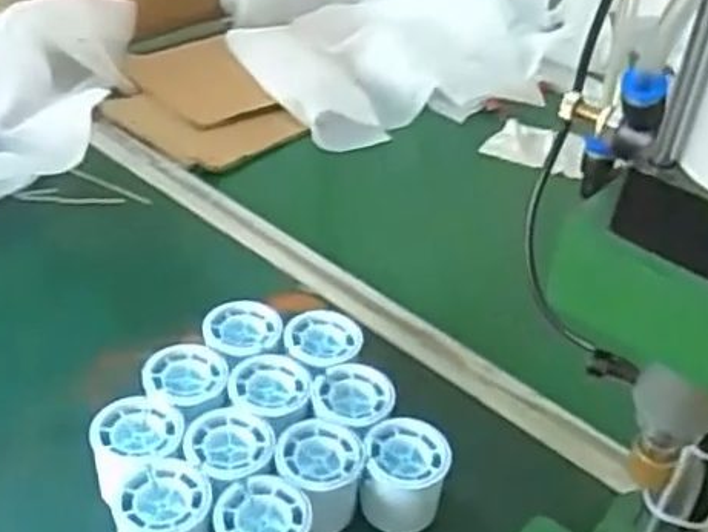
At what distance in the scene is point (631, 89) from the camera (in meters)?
0.297

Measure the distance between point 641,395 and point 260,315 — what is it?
35.4cm

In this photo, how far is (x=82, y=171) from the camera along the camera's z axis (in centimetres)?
85.9

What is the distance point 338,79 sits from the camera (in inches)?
41.50

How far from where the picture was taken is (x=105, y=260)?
0.780 metres

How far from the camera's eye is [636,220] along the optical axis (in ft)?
0.956

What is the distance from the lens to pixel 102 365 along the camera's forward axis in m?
0.680

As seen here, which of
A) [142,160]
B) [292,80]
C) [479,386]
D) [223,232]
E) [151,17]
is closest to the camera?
[479,386]

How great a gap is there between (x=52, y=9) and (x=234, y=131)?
22.9 cm

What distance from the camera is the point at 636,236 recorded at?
293 mm

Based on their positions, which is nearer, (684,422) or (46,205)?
(684,422)

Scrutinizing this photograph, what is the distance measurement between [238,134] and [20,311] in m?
0.323

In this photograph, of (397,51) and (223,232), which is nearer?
(223,232)

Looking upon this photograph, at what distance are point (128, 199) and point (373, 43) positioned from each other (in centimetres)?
39.3

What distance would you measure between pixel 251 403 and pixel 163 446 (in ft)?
0.217

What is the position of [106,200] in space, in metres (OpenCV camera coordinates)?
(-0.231, -0.061, 0.844)

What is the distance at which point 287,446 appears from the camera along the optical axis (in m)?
0.568

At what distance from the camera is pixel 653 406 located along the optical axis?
0.354 meters

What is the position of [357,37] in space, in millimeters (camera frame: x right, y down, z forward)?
(4, -278, 1086)

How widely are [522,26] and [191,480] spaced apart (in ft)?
2.876

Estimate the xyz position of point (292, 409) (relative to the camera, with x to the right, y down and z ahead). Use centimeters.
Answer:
(-4.0, 9.4, 59.1)

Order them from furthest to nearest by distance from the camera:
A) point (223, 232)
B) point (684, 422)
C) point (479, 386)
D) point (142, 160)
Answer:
point (142, 160) → point (223, 232) → point (479, 386) → point (684, 422)

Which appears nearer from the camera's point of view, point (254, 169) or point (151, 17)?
point (254, 169)
